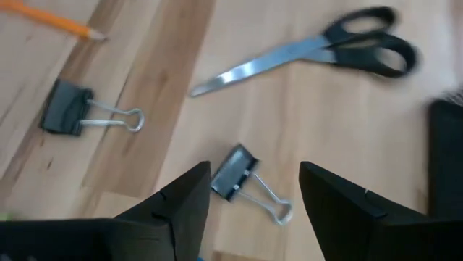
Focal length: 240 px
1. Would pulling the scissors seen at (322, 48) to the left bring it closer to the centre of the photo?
Yes
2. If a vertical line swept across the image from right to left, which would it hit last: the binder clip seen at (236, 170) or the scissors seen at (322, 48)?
The binder clip
